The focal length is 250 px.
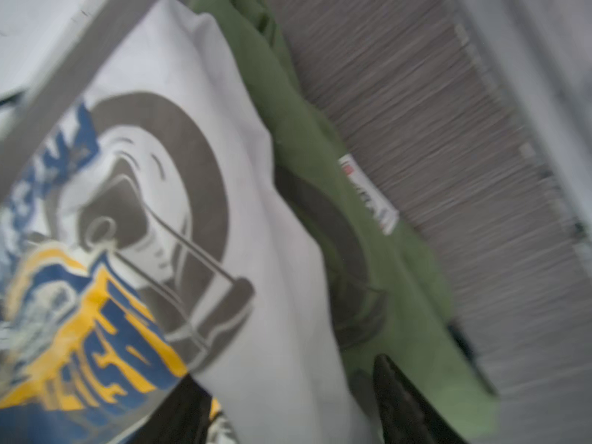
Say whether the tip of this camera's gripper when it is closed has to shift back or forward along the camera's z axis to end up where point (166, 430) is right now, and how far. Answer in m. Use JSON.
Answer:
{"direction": "back", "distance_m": 0.031}

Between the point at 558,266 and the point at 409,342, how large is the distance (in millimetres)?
93

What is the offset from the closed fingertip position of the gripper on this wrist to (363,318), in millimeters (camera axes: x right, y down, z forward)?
(28, -13, 8)

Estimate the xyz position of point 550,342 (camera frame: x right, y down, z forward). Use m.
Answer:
(0.133, 0.059, 0.128)

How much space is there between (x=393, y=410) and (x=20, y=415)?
19.8cm

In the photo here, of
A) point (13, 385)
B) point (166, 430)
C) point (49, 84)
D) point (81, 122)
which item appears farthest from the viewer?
point (49, 84)

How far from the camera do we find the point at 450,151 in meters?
0.131

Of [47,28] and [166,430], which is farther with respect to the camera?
[47,28]

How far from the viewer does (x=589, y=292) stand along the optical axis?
0.397 feet

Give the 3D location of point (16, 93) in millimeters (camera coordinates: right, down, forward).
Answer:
(-239, -103, 216)

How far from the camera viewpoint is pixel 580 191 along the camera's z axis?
0.119m

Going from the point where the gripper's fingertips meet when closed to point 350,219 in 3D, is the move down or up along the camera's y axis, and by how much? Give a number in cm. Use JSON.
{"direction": "up", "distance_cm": 5.2}

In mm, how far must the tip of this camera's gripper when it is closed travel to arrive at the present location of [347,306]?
29

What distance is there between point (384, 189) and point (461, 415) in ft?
0.336

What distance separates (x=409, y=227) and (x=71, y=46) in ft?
0.931

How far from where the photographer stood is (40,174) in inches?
4.48

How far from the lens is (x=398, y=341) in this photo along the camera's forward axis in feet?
0.329

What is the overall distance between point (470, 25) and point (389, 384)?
0.158 m

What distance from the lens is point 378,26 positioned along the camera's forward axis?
13.4cm

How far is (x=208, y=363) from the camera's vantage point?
6.4 centimetres

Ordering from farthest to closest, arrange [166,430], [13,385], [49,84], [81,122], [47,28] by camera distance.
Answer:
[49,84] → [47,28] → [13,385] → [81,122] → [166,430]

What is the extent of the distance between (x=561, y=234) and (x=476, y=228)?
0.037m

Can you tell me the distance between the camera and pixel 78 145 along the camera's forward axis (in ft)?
0.319

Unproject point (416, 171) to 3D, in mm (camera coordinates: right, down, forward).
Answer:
(67, -26, 137)

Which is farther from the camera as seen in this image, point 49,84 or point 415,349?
point 49,84

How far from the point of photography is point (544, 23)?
0.115 meters

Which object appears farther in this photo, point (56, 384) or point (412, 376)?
point (56, 384)
